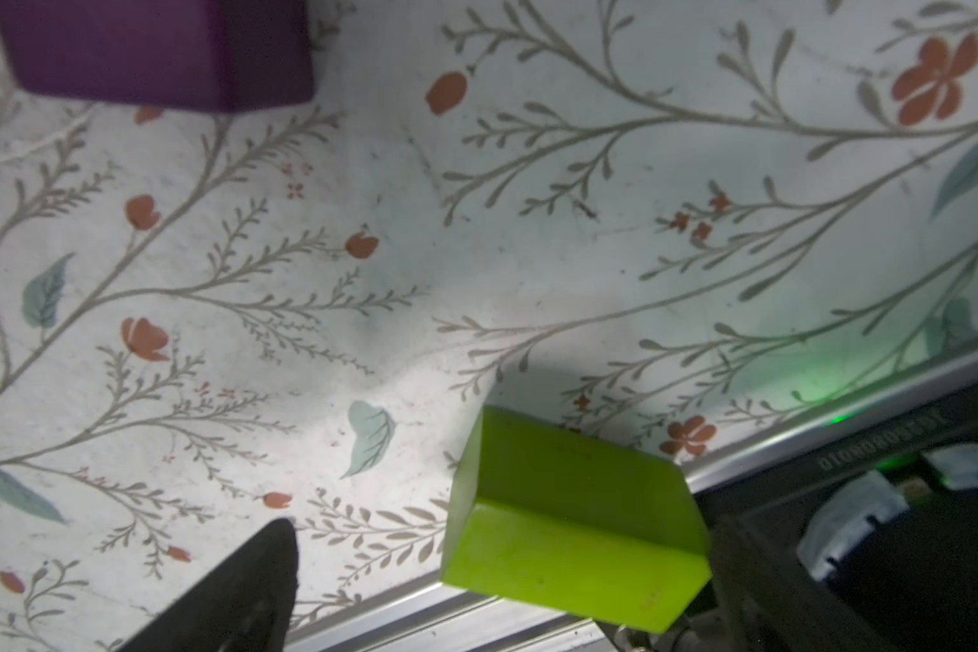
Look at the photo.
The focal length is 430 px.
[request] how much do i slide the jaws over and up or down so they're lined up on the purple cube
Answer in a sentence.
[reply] Jog 4.6cm left and 9.4cm up.
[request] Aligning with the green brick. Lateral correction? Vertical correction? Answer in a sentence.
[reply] Translate 1.3cm right and 0.1cm up.
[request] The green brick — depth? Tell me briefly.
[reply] Approximately 9.7cm.
